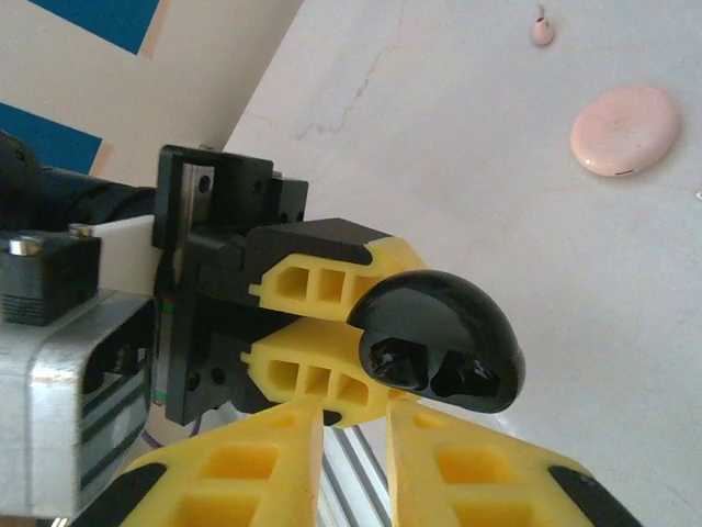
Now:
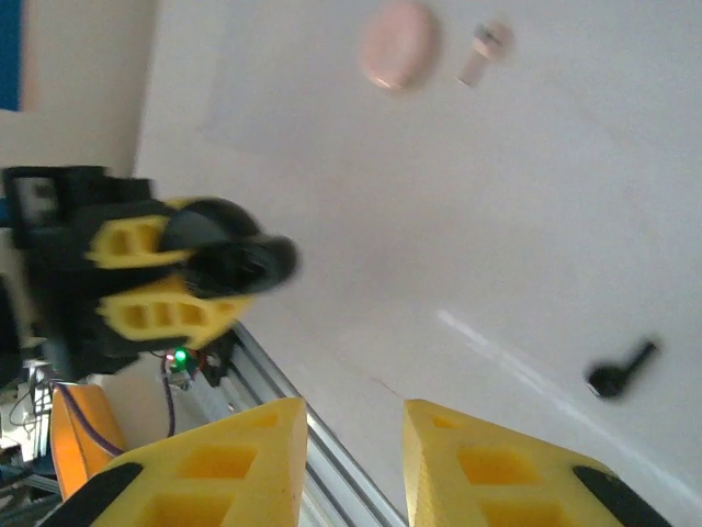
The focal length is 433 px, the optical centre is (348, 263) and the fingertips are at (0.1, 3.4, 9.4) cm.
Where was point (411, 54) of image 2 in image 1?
[645, 145]
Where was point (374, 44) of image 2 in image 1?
[595, 121]
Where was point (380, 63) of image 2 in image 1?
[595, 143]
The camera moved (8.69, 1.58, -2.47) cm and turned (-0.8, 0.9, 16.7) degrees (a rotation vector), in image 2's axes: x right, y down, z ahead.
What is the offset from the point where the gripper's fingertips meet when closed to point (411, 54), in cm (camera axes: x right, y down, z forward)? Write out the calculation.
Same point in image 1: (645, 145)
Lens distortion: small
With the camera's turn undone = (645, 145) rotated by (0.8, -0.9, -16.7) degrees = (590, 61)
Shift in x = 590 - 411 = 179 px
Pixels from centre = 590 - 348 = 242 px
Depth = (focal length × move right - pixels from centre × move ahead) / shift = (433 × 8.69 - 242 × (-2.47)) / 179 = (3762.77 - (-597.74)) / 179 = 4360.51 / 179 = 24.4 cm
Right of the camera = (x - centre x) × depth / focal length = (411 - 348) × 24.4 / 433 = 3.6 cm
Down from the camera = (y - centre y) × depth / focal length = (54 - 263) × 24.4 / 433 = -11.8 cm
From the fingertips = (right, down, depth) - fingertips = (3.6, -11.8, 24.4) - (0.1, 3.4, 9.4) = (3.5, -15.2, 15.0) cm
If I closed now, would that point be between the fingertips? no
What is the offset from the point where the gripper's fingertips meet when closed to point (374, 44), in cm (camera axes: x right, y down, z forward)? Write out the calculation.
Same point in image 1: (595, 121)
Lens distortion: small
With the camera's turn undone = (595, 121) rotated by (0.8, -0.9, -16.7) degrees = (536, 51)
Shift in x = 536 - 374 = 162 px
Pixels from centre = 536 - 348 = 188 px
Depth = (focal length × move right - pixels from centre × move ahead) / shift = (433 × 8.69 - 188 × (-2.47)) / 162 = (3762.77 - (-464.36)) / 162 = 4227.13 / 162 = 26.1 cm
Right of the camera ≈ 1.6 cm
Down from the camera ≈ -13.4 cm
From the fingertips = (right, down, depth) - fingertips = (1.6, -13.4, 26.1) - (0.1, 3.4, 9.4) = (1.5, -16.8, 16.7) cm
If I closed now, would that point be between the fingertips? no
